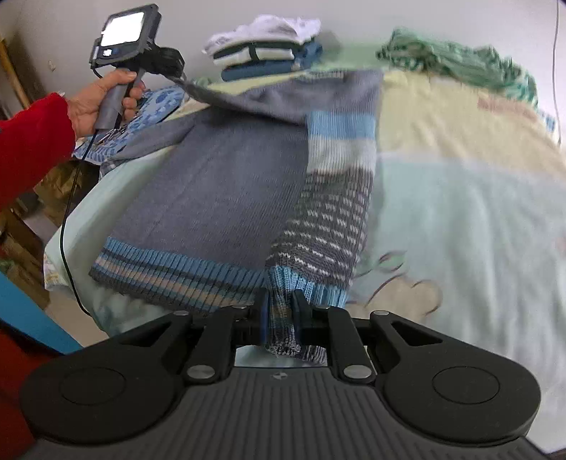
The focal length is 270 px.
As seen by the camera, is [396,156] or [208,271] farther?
[396,156]

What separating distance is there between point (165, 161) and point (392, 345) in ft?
1.298

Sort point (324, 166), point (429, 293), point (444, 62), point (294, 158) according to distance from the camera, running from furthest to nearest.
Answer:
1. point (444, 62)
2. point (294, 158)
3. point (324, 166)
4. point (429, 293)

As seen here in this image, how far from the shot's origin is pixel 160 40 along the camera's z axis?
766mm

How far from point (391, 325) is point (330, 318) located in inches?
0.82

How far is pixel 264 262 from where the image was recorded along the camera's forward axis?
0.693 ft

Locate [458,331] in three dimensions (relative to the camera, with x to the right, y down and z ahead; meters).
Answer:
(0.118, 0.068, 0.141)

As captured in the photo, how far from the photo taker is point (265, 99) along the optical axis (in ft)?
1.423

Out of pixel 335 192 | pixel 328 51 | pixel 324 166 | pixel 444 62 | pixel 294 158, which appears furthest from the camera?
pixel 328 51

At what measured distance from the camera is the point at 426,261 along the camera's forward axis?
182 millimetres

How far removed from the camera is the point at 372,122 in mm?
313

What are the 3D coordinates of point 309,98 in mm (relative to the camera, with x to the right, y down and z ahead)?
(41, -206, 381)

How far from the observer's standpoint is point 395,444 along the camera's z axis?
3.4 centimetres

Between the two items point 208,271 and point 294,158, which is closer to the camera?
point 208,271

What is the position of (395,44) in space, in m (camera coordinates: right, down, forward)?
(0.239, -0.394, 0.428)

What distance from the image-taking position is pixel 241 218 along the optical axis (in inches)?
9.89

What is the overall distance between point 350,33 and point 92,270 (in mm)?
785

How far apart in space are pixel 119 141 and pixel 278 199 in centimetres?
60.0

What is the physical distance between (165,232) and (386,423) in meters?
0.272

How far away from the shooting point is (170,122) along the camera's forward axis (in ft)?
1.525

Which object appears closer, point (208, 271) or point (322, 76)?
point (208, 271)

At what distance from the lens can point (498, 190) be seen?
8.03 inches

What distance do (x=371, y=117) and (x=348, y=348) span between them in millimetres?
328
